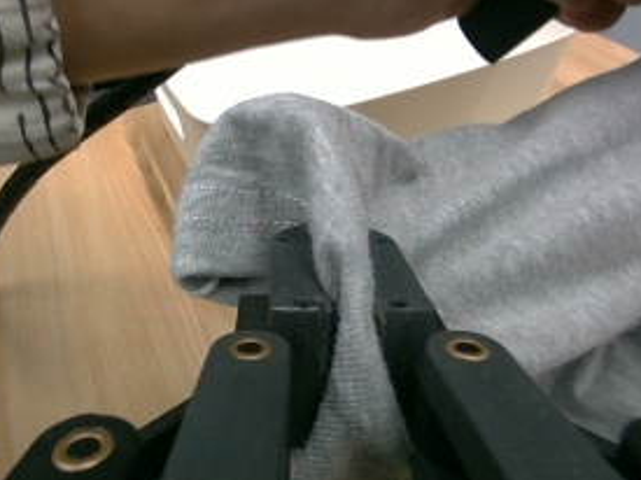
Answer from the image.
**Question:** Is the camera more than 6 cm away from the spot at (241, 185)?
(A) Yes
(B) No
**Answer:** A

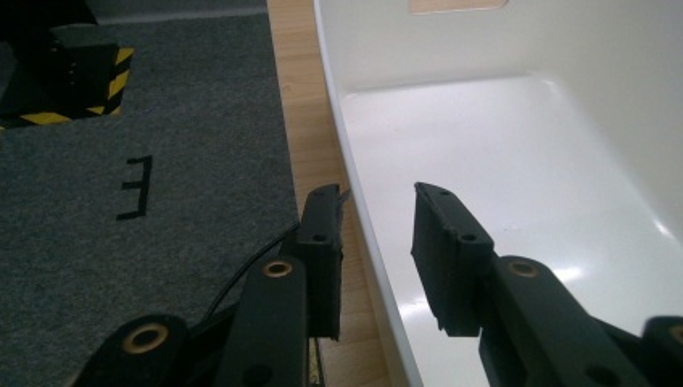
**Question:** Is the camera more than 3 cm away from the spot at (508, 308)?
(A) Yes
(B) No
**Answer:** A

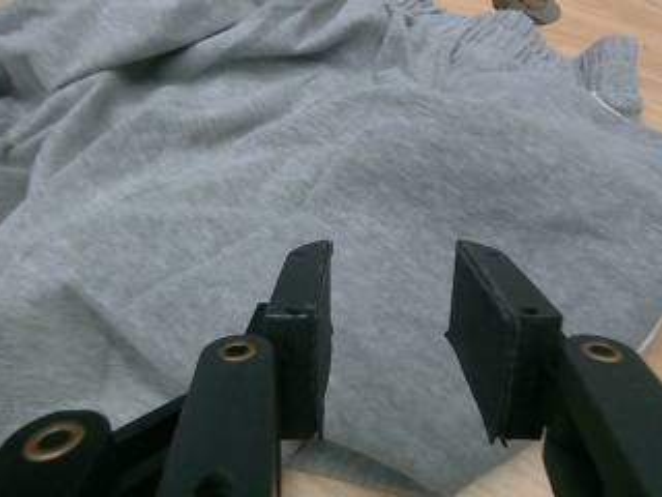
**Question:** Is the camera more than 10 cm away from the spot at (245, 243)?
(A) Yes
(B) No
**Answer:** A

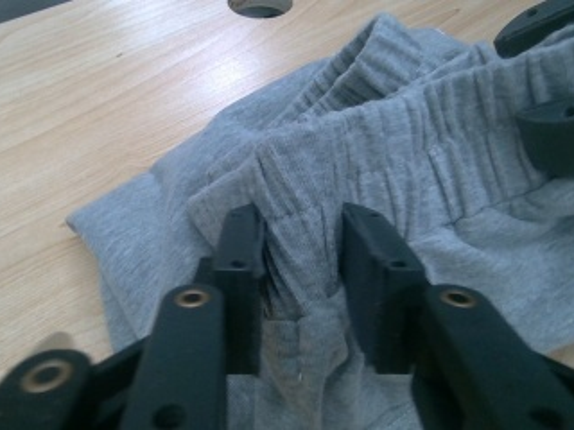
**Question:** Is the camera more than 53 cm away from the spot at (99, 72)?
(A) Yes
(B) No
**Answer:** B

